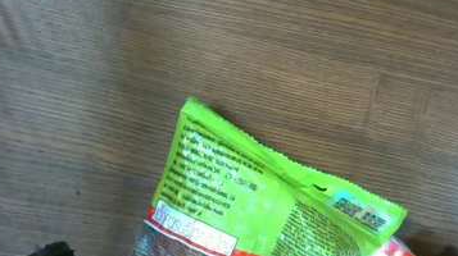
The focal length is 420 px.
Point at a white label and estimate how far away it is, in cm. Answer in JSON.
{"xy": [191, 229], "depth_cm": 22.4}
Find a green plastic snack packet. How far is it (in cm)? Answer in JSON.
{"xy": [263, 225], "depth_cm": 22.2}
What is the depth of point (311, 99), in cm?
27.0
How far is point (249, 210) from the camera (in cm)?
22.2
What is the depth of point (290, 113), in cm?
26.8
